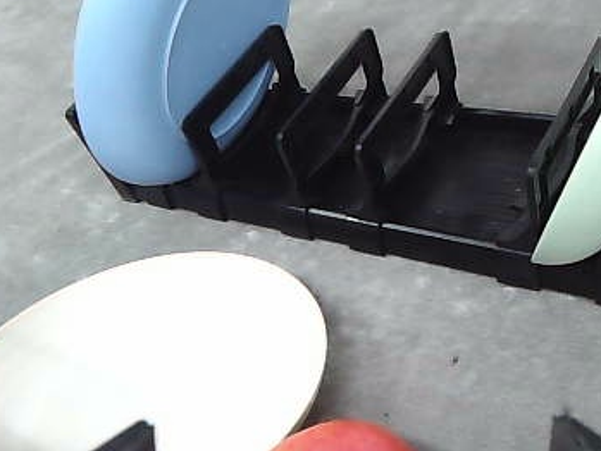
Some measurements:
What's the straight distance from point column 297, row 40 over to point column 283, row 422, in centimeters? 36.3
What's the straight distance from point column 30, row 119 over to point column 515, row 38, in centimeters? 41.5
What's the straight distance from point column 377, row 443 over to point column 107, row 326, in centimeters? 23.1
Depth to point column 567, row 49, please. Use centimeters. 50.6
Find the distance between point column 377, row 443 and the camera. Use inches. 11.3
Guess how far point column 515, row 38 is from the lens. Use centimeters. 53.4
